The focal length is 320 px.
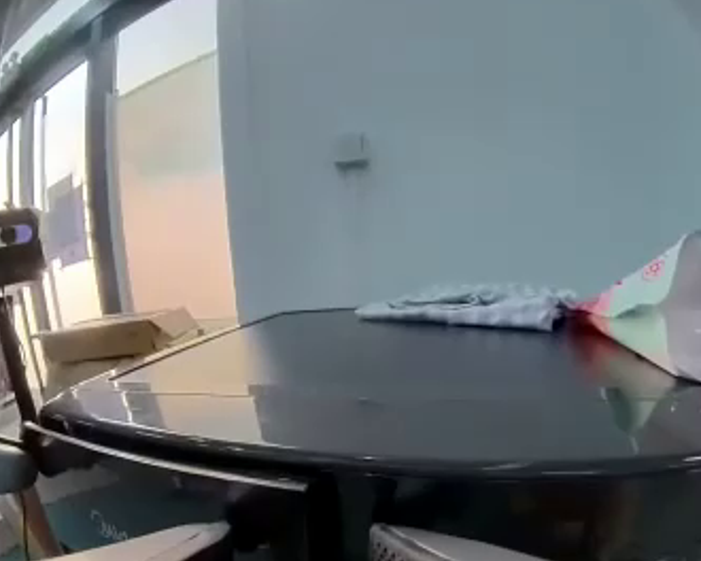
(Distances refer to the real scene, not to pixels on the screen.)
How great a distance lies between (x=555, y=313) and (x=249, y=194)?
823 mm

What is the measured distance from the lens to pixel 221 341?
0.268m

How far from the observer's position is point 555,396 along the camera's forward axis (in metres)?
0.127

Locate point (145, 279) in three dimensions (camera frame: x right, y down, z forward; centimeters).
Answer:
(-100.9, -5.0, 143.1)

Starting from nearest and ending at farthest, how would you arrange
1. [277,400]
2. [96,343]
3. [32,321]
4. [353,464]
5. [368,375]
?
[353,464] → [277,400] → [368,375] → [96,343] → [32,321]

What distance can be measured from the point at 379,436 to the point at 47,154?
2.556 metres

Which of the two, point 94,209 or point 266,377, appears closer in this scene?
point 266,377

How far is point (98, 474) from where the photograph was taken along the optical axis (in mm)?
95

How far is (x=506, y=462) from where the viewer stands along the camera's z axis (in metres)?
0.089

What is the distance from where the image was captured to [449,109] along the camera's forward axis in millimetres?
817

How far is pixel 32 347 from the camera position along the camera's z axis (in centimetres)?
161.6

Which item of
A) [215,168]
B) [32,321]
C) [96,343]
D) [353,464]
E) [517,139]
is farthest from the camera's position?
[32,321]

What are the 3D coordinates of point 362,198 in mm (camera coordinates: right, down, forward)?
(32, -213, 863)

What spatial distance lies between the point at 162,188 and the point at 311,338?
151.0 centimetres

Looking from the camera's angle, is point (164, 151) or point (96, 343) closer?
point (96, 343)

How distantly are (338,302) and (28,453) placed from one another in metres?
0.792

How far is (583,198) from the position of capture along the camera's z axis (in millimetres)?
763

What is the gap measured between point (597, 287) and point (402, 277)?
0.511 m

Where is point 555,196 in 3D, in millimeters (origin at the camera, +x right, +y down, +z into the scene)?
(509, -229, 776)

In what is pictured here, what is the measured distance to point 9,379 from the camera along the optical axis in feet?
1.365

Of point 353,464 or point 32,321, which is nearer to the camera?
point 353,464

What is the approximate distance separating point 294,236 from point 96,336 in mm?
824

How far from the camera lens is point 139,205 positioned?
1.427 meters
